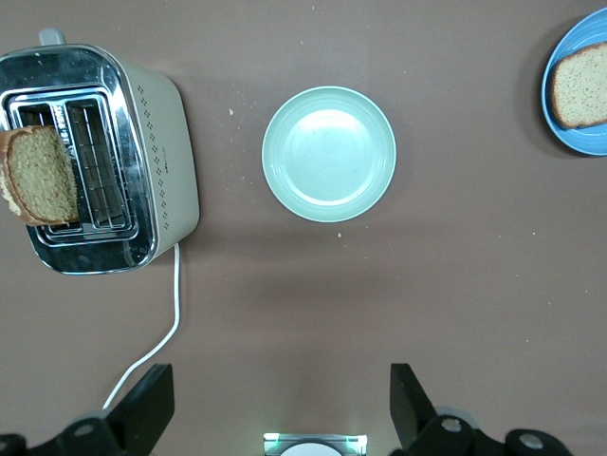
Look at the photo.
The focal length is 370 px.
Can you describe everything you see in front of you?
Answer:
I'm looking down at a brownish-grey surface with a chrome and off-white toaster on the left, a slice of bread sticking out of it and a white cord trailing down. An empty pale green plate sits near the top middle, and a blue plate with another slice of bread is partly visible at the top right. Dark gripper parts show at the bottom corners, with a small pale device between them at the bottom edge.
Give an estimate of the distance between the blue plate near 578,140 and the spot at 185,427.
Answer:
83.1cm
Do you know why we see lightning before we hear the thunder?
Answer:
Light travels much faster than sound, so the flash reaches us first.
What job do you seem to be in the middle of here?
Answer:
I seem to be handling slices of bread with a toaster.
What's the distance from my viewpoint to the blue plate near 578,140?
Answer:
53.8cm
Is the spot at 473,401 less than 200cm from the camera? (Y/N)
Answer:
Y
Which has the larger distance to the camera, the toaster near 166,142 or the mint-green plate near 328,154?
Answer:
The mint-green plate
